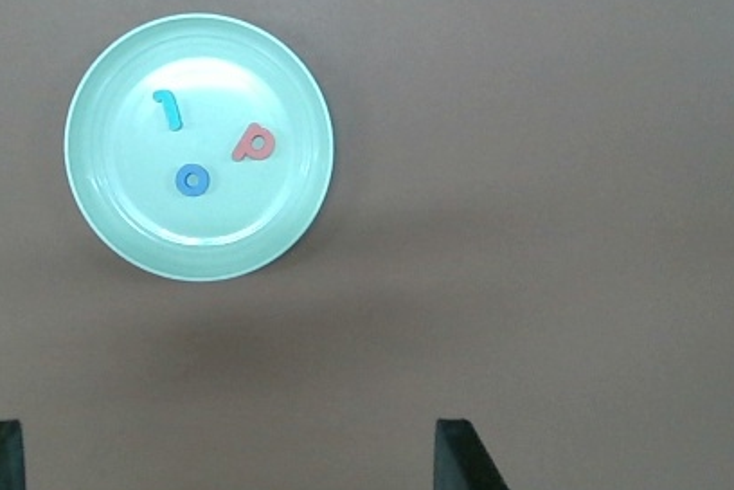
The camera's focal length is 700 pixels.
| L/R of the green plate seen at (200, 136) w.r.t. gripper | left |
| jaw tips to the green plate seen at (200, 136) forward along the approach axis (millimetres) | 372 |
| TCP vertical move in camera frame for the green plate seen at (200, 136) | up |
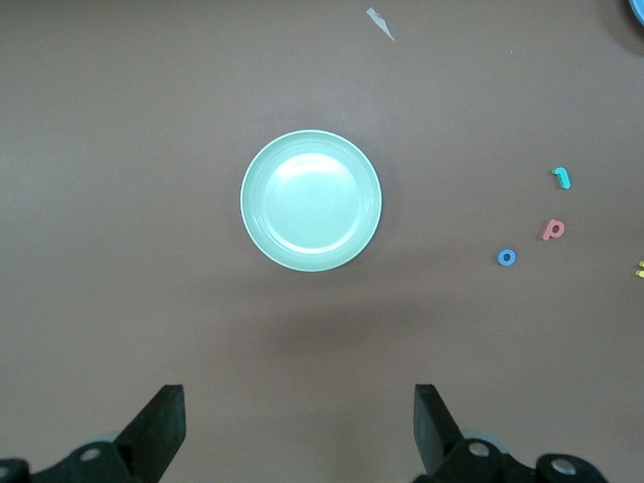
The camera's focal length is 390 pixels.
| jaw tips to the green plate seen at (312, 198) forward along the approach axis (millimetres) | 409 |
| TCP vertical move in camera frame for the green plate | up |
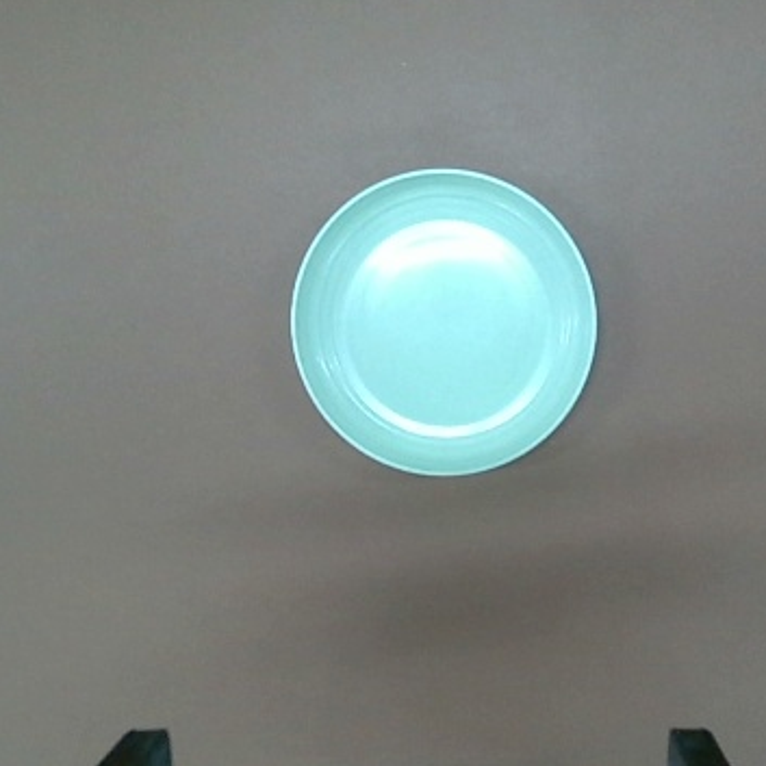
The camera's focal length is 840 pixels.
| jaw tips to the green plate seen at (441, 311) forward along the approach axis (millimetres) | 407 |
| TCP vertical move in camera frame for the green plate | up |
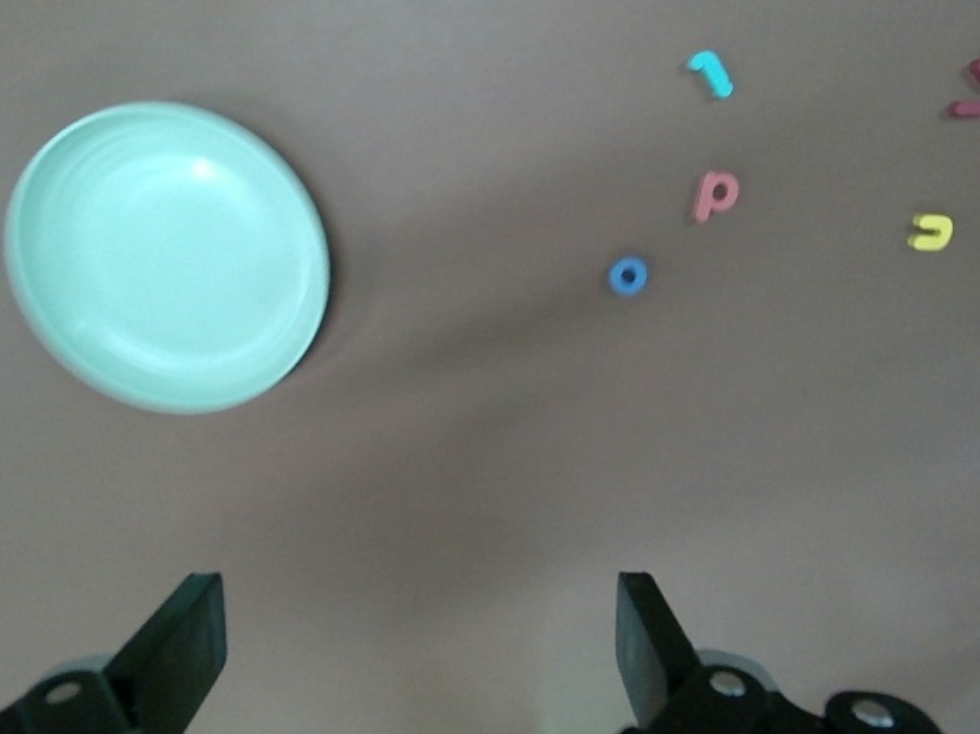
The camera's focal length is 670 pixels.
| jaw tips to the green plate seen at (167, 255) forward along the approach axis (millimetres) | 283 |
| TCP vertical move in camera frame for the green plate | up |
